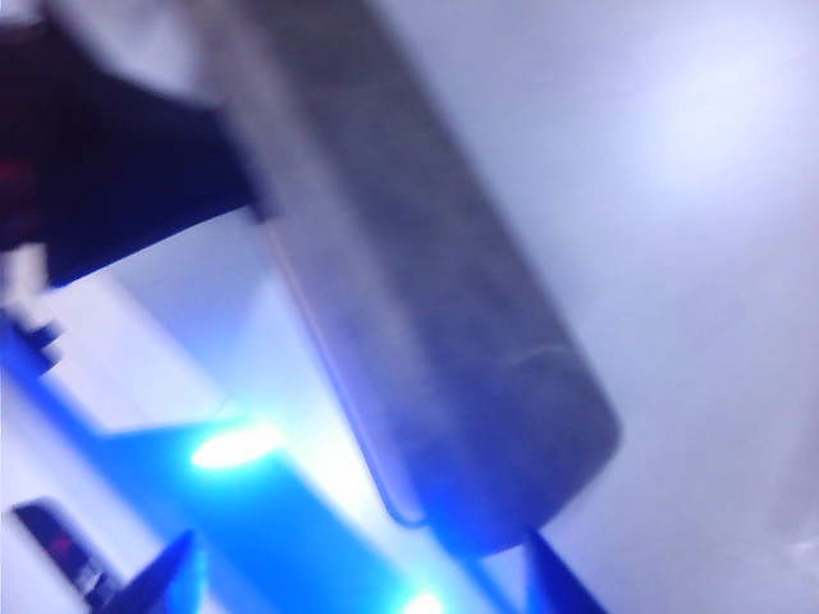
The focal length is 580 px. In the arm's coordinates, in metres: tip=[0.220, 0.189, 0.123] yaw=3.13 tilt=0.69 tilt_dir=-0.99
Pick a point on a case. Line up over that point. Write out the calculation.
Case: at (512, 424)
Where the gripper would land: (497, 441)
Gap right in the picture ≈ 0.003 m
Gap up in the picture ≈ 0.005 m
Picture right, in the arm's axes = (cos(yaw), sin(yaw)) = (cos(3.13), sin(3.13)) = (-1.000, 0.012)
Picture up, in the arm's axes = (-sin(yaw), cos(yaw)) = (-0.012, -1.000)
Move = gap right · picture right + gap up · picture up = 0.003 · (-1.000, 0.012) + 0.005 · (-0.012, -1.000) = (-0.003, -0.005) m
New position = tip + move = (0.220, 0.189) + (-0.003, -0.005) = (0.217, 0.184) m
Length of the move = √((-0.003)² + (-0.005)²) = 0.006 m
Lined up before the move (within 0.02 m)? 0.006 < 0.02, so yes
